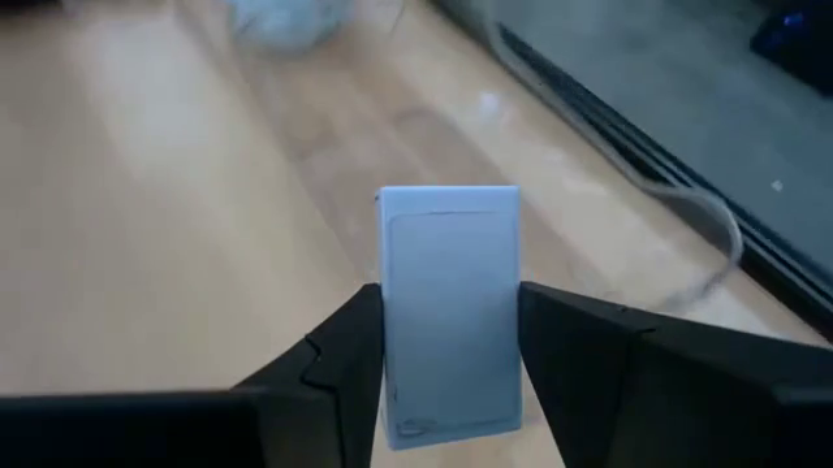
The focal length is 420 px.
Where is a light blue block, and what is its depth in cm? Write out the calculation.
Pixel: (449, 255)
Edges: (447, 188), (450, 440)
Size in the image = sqrt((450 - 447)^2 + (440 - 188)^2) = 252 px
Real size ≈ 5.9 cm
Depth = focal length * real size / size in the image = 420 * 5.9 / 252 = 9.8 cm
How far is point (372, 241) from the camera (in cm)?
29.7
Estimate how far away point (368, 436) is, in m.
0.081
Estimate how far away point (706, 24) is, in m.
2.327
